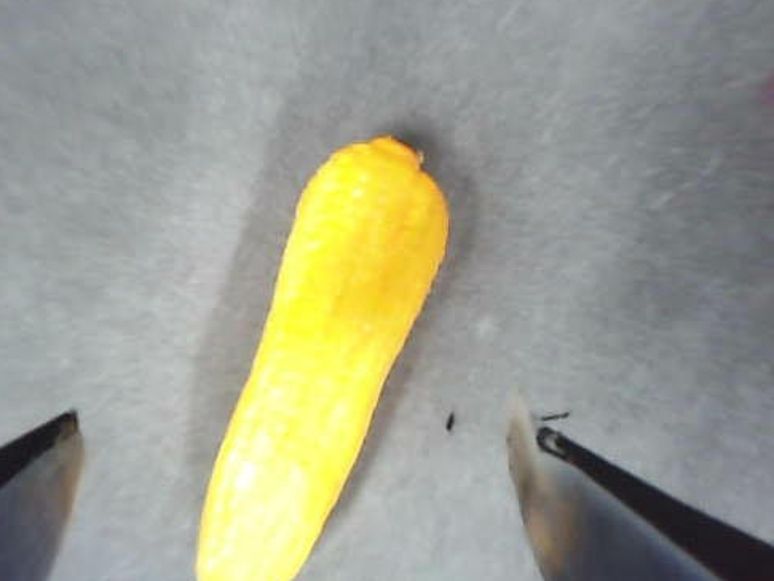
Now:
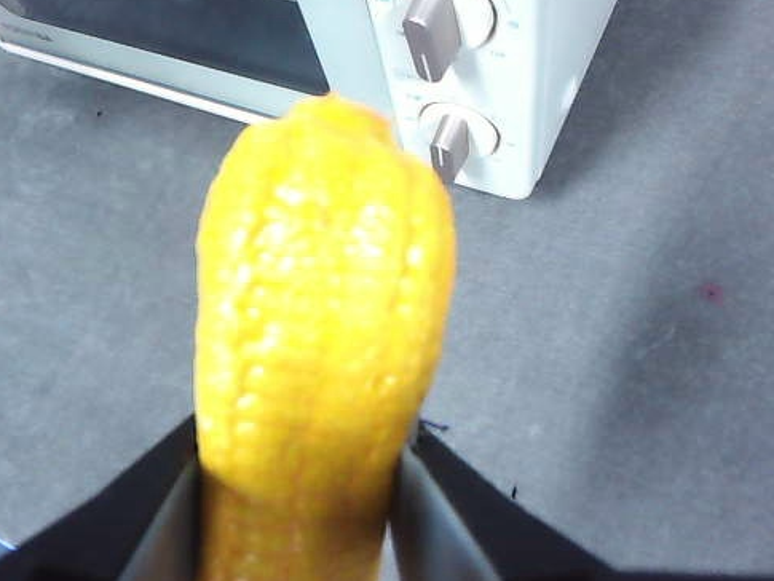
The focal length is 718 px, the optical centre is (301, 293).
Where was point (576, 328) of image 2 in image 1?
[564, 157]
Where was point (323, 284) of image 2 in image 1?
moved
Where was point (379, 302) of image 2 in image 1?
moved
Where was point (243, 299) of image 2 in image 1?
moved
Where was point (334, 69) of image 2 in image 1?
out of view
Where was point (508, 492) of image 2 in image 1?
[447, 423]
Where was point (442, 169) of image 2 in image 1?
out of view
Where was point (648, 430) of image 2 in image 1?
[666, 323]
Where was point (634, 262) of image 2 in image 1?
[666, 38]
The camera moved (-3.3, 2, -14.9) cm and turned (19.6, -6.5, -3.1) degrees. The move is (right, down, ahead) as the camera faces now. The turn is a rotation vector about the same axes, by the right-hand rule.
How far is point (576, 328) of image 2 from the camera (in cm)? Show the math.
Match in image 1: (564, 157)
Lens distortion: small
Without the rotation = (564, 157) rotated by (-19.6, 6.5, 3.1) degrees = (661, 422)
Shift in y = 422 - 328 = 94 px
Pixels from centre = 422 - 293 = 129 px
Depth = (focal length * move down - pixels from centre * move ahead) / shift = (718 * 2 - 129 * (-14.9)) / 94 = (1436 - (-1922.1)) / 94 = 3358.1 / 94 = 35.7 cm
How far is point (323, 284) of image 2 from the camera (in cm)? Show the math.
Match in image 1: it moved, so can't triangulate
Estimated depth ~ 9.4 cm
